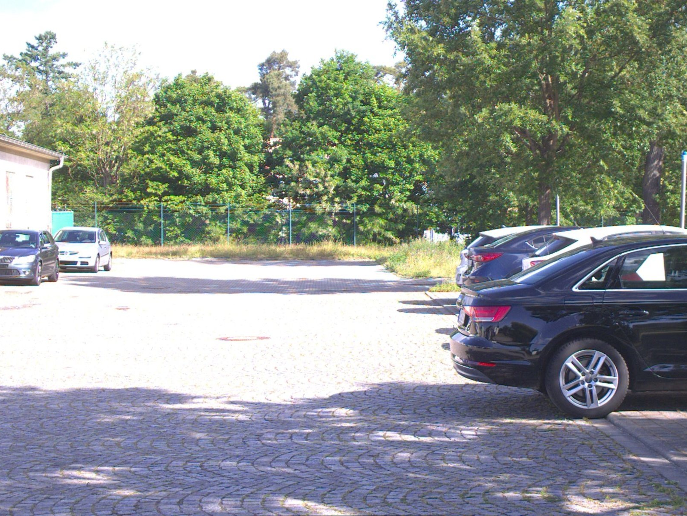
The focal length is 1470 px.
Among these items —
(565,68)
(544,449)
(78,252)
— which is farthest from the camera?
(78,252)

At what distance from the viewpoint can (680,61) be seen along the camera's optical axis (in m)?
32.1

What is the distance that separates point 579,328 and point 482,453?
5.40 feet

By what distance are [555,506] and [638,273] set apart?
383 cm

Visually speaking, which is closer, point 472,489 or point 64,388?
point 472,489

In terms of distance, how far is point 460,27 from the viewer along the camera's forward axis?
102 feet

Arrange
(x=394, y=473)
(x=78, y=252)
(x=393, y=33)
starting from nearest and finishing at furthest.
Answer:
(x=394, y=473), (x=393, y=33), (x=78, y=252)

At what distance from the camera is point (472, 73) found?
32.0 m

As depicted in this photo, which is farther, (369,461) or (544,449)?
(544,449)

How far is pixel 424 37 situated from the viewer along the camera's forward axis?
31092mm

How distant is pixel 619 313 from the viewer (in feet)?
38.2

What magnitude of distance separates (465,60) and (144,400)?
70.7 ft

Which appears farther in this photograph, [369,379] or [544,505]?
[369,379]

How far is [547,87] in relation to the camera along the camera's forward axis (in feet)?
102

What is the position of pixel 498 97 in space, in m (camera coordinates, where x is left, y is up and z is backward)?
(-3.36, 3.45, -31.91)

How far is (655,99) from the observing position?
31.4 m

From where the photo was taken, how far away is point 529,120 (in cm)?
2996

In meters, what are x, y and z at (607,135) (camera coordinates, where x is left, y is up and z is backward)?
(-6.09, 2.81, -33.88)

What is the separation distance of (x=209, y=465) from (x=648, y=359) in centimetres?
369

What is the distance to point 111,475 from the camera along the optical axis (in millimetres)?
9934

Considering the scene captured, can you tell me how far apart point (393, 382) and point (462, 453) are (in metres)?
4.90

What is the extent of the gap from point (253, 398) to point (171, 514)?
5.93 meters

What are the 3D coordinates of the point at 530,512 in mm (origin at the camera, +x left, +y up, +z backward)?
(-1056, -1432, -8328)
